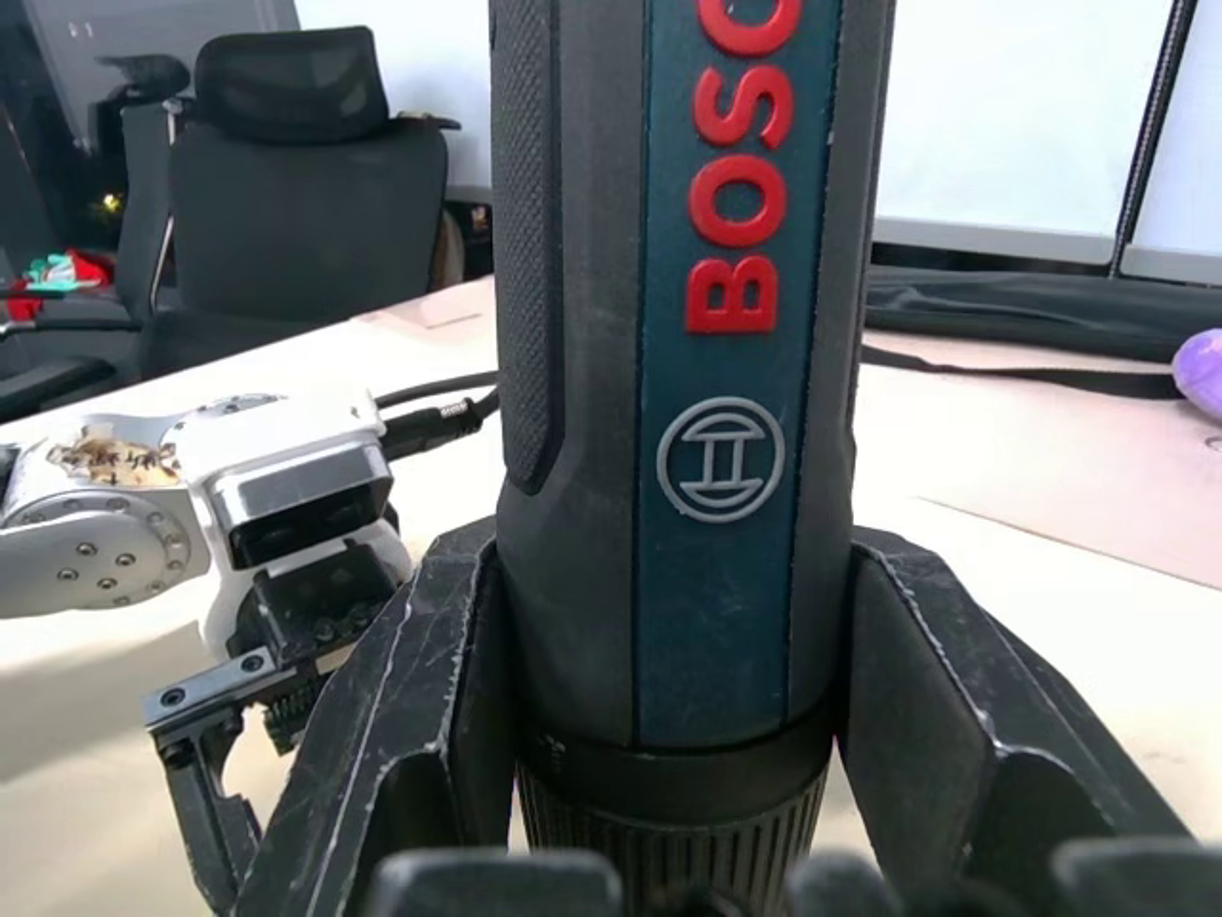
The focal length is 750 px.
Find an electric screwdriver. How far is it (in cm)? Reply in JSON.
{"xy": [684, 148], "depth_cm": 6.1}
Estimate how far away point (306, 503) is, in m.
0.173
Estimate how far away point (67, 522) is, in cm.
22.2
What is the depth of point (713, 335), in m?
0.064
